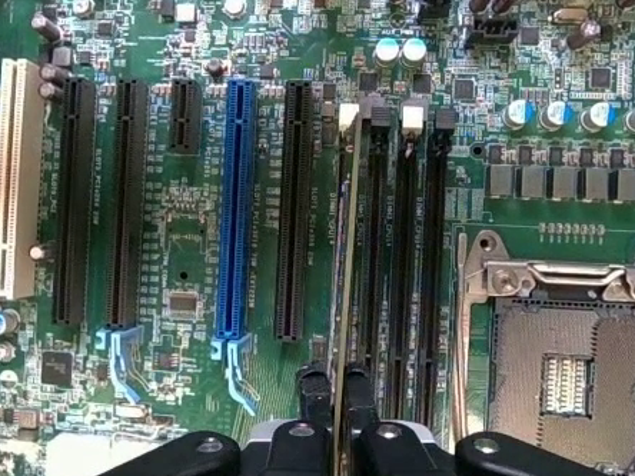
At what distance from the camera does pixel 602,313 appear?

19.4cm

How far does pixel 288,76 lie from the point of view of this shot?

20.3cm

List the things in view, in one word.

Electronics

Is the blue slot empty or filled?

The blue slot is empty.

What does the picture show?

A black gripper holds a thin upright board over the memory slots of a green motherboard, with expansion slots to the left and a processor socket to the right.

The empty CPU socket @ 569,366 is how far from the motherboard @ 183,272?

13.8cm

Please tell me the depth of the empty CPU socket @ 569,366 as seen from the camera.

19.5cm

